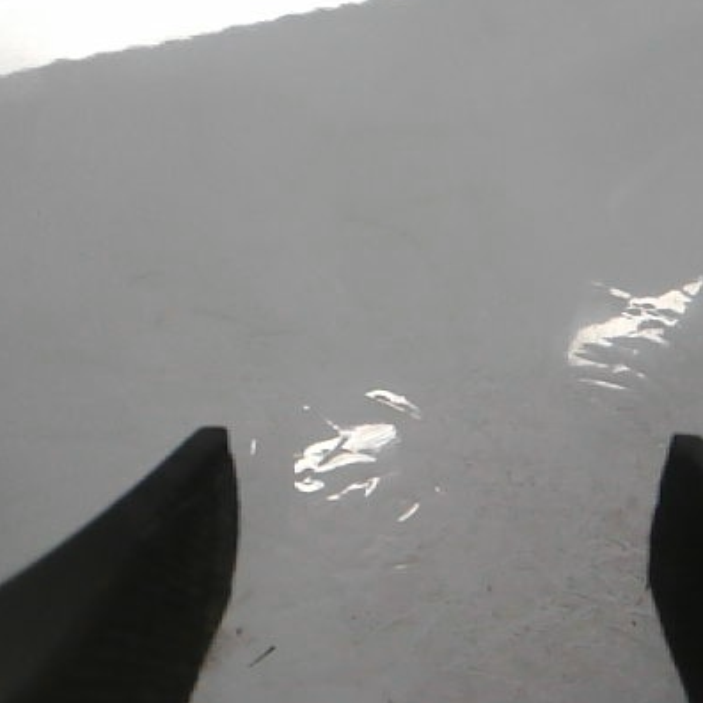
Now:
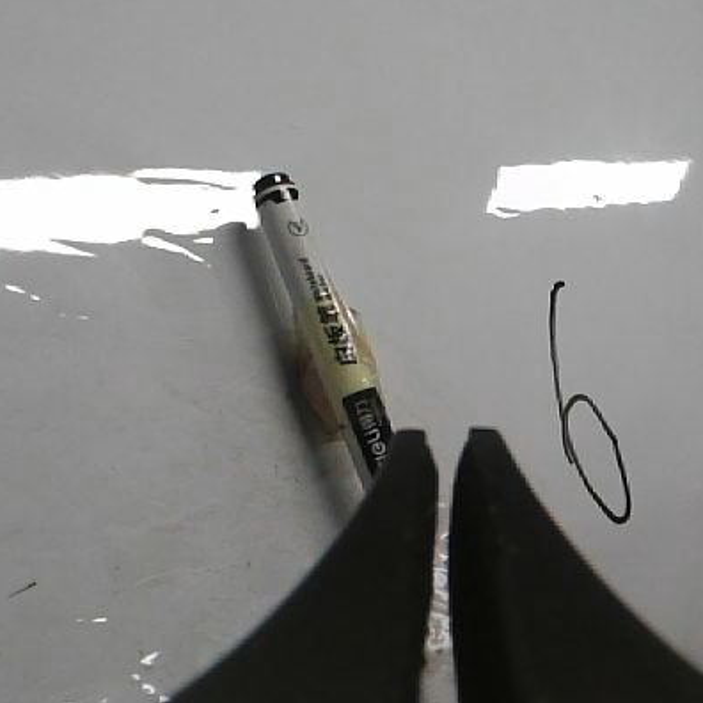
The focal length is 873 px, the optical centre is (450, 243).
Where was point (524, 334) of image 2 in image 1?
out of view
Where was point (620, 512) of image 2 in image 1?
out of view
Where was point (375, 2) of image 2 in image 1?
out of view
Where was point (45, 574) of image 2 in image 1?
[291, 636]
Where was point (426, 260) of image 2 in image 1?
[663, 178]
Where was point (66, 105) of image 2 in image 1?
[228, 64]
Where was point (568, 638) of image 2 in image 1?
on the gripper
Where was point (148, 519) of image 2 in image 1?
[386, 557]
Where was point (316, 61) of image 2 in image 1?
out of view
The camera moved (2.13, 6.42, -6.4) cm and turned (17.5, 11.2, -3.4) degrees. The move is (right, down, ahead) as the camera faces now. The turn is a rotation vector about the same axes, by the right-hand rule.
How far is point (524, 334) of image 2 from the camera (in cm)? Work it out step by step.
In image 1: out of view, so can't triangulate
Estimated depth ≈ 36.8 cm
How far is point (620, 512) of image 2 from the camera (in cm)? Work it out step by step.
In image 1: out of view, so can't triangulate
Estimated depth ≈ 35.4 cm
